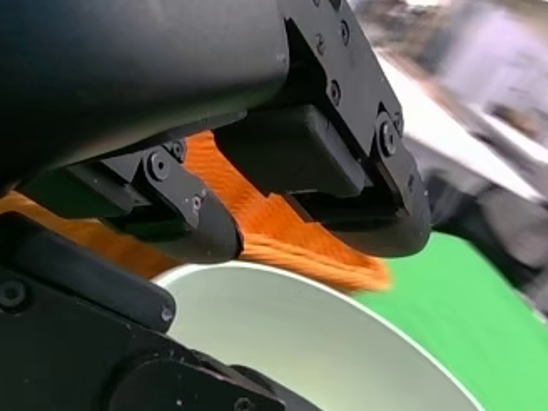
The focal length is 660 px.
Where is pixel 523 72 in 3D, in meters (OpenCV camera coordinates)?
(2.173, -1.149, 5.715)

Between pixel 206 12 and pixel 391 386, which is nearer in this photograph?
pixel 206 12

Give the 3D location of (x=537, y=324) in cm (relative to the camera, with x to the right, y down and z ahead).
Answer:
(33.0, 14.9, 79.4)

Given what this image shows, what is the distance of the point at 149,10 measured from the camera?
74 mm

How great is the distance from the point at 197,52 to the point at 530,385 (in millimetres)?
643

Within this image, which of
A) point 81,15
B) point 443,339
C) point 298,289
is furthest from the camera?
point 443,339

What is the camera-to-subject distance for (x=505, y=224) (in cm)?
192.0

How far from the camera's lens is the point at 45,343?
0.087m

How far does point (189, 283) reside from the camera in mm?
294

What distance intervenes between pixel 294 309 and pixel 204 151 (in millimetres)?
204

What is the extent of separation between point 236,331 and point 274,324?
2.5 centimetres

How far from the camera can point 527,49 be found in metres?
5.685

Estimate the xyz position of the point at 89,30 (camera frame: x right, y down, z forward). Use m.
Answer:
(-0.019, -0.017, 0.069)

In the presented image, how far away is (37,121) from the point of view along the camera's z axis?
66 millimetres

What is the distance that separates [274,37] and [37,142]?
0.036m

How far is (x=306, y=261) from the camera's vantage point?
0.383 m

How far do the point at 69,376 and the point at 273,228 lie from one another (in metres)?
0.435

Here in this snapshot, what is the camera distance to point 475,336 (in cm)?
65.5

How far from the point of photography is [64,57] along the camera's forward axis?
67mm

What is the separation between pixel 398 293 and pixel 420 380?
0.979 feet

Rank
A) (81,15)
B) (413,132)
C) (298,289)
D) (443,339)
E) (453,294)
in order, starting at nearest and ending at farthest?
(81,15), (298,289), (443,339), (453,294), (413,132)

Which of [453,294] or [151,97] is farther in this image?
[453,294]

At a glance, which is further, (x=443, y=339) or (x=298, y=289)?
(x=443, y=339)
